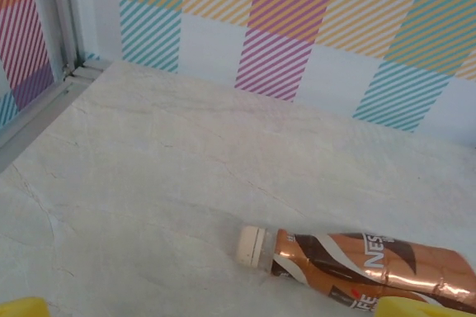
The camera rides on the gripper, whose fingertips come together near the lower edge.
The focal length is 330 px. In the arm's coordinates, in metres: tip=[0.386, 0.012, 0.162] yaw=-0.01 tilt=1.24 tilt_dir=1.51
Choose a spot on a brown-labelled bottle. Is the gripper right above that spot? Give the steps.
Brown-labelled bottle: pixel (362, 270)
Going straight down, the gripper lands: below the picture
Gap right in the picture ~ 0.118 m
Gap up in the picture ~ 0.075 m
Picture right, in the arm's axes = (cos(yaw), sin(yaw)) = (cos(-0.01), sin(-0.01)) = (1.000, -0.010)
Picture up, in the arm's axes = (-sin(yaw), cos(yaw)) = (0.010, 1.000)
Move = gap right * picture right + gap up * picture up = 0.118 * (1.000, -0.010) + 0.075 * (0.010, 1.000) = (0.119, 0.074) m
Goal = tip + move = (0.386, 0.012) + (0.119, 0.074) = (0.505, 0.086) m
Distance to move = sqrt(0.119**2 + 0.074**2) = 0.140 m
Lined up (within 0.02 m)? 0.140 >= 0.02, so no
